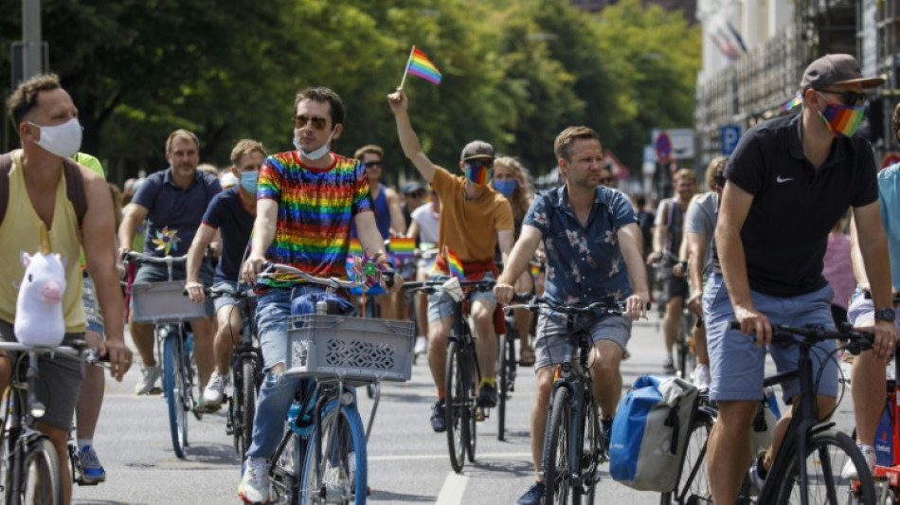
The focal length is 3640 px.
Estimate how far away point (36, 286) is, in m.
11.51
